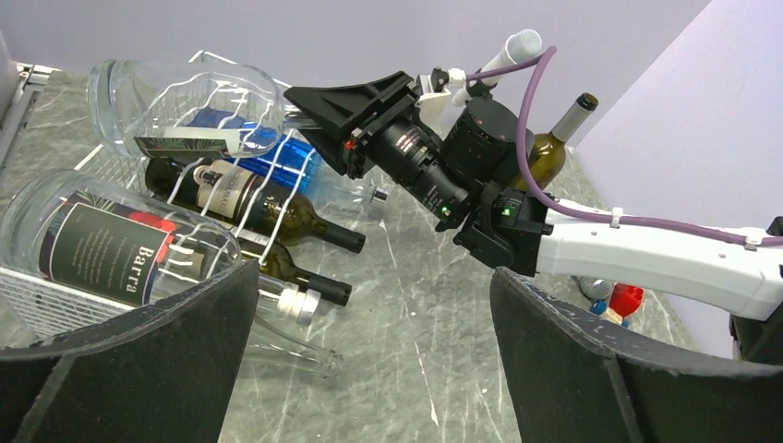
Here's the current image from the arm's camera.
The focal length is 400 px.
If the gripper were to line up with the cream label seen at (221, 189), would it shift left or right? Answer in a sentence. To grasp the cream label seen at (221, 189), the jaws have to slide left.
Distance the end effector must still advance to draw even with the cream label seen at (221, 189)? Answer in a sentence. Projected onto the approach axis, the distance from the fingertips to the cream label seen at (221, 189) comes to 0.271 m.
